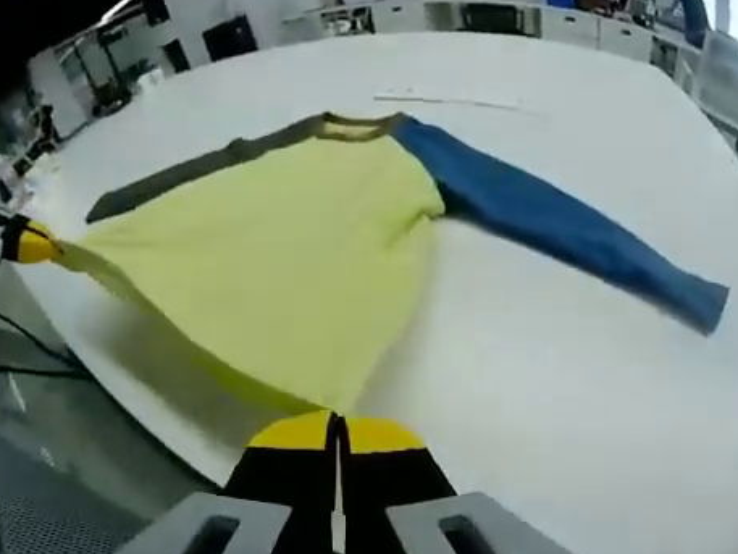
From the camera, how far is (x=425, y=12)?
1774 mm

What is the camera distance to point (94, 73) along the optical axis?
11.247 feet

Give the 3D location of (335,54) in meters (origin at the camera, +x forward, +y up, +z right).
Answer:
(0.805, 0.620, -0.083)

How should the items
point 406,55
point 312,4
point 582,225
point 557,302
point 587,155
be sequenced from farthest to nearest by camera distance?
point 312,4
point 406,55
point 587,155
point 582,225
point 557,302

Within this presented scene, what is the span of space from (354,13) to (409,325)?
9.846 ft

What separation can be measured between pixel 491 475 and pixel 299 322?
171 millimetres

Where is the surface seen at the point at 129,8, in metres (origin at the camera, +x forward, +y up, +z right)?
(2.727, 3.733, -3.220)

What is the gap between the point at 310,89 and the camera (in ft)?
2.039

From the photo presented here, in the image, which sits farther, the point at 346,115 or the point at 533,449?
the point at 346,115

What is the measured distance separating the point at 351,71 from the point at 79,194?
0.695 metres

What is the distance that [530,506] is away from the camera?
15.2 cm

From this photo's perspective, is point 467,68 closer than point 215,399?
No

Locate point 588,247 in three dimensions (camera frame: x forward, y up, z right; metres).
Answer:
(0.253, 0.023, 0.192)

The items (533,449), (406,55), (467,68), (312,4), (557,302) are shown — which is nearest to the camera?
(533,449)

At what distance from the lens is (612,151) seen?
0.351m

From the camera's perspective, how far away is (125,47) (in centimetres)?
318.6

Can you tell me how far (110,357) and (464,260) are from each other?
350 mm

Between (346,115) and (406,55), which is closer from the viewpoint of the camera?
(346,115)

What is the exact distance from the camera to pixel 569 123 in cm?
40.5

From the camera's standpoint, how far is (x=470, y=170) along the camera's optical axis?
1.118ft

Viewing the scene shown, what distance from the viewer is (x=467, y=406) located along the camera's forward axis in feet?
0.666

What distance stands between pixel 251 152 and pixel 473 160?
31.2cm

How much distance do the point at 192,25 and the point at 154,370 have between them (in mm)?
3469
